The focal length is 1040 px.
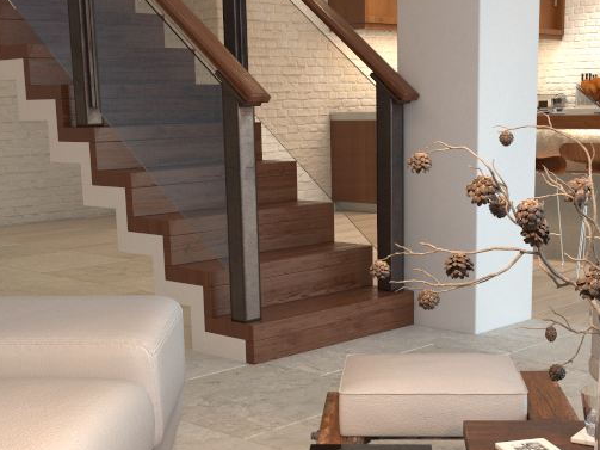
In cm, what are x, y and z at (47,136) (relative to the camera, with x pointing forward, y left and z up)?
(966, 228, 78)

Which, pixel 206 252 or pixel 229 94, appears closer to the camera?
pixel 229 94

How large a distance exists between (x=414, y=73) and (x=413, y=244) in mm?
752

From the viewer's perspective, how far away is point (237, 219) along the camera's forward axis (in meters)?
4.09

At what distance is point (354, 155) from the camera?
489 centimetres

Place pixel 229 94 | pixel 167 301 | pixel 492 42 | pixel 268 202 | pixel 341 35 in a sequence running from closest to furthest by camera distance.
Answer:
pixel 167 301
pixel 229 94
pixel 492 42
pixel 341 35
pixel 268 202

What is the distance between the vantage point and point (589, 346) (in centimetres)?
426

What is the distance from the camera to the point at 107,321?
99.3 inches

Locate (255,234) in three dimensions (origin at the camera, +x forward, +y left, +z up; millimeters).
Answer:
(4137, 173, -41)

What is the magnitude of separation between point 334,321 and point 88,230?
191 inches

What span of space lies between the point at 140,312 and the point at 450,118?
7.61ft

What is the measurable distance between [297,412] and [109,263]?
377 cm

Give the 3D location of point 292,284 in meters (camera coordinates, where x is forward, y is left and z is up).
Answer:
(4.57, 0.03, -0.26)

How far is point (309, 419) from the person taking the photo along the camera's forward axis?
335 cm

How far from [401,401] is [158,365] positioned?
0.60 meters

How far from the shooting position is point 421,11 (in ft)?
15.1

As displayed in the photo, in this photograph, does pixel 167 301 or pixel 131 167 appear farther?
pixel 131 167

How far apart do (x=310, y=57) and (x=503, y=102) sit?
0.98 metres

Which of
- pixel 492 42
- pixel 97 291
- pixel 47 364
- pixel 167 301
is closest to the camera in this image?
pixel 47 364

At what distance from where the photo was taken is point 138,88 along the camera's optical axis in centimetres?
452

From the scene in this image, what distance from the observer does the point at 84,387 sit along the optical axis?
217 centimetres

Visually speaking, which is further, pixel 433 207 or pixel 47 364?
pixel 433 207

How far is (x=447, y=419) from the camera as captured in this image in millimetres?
2175
